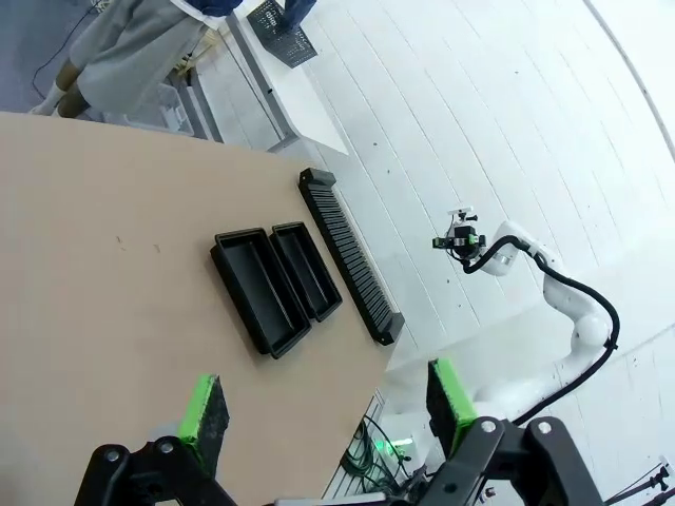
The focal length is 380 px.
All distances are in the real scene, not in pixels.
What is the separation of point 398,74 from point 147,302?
1.927m

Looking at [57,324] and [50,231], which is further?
[50,231]

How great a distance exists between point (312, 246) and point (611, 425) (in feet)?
7.004

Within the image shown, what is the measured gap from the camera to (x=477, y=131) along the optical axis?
1.807 metres

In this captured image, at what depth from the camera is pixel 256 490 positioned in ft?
1.265

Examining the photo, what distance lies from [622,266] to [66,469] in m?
2.213

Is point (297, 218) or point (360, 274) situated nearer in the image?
point (297, 218)

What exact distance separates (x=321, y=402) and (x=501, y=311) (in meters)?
1.572

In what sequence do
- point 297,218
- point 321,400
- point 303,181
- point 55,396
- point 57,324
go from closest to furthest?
point 55,396
point 57,324
point 321,400
point 297,218
point 303,181

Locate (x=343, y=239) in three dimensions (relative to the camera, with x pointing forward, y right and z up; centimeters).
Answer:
(98.2, 1.7, 4.7)

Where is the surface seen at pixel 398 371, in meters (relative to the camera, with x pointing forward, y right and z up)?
(2.123, 0.356, -0.655)

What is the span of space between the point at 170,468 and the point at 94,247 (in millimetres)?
342

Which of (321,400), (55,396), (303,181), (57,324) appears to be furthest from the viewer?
(303,181)

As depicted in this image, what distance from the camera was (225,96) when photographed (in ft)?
7.587

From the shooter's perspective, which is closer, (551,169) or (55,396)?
(55,396)

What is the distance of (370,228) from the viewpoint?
2.081 m

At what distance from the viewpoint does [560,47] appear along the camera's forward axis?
1.569 m

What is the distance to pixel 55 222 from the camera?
308 millimetres

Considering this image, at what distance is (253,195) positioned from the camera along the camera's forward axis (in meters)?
0.706

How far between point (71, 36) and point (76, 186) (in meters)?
2.017

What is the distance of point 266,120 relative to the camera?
2.239m

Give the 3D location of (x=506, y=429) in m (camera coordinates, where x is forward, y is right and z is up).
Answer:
(0.097, 0.050, -0.050)

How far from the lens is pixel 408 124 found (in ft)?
6.332
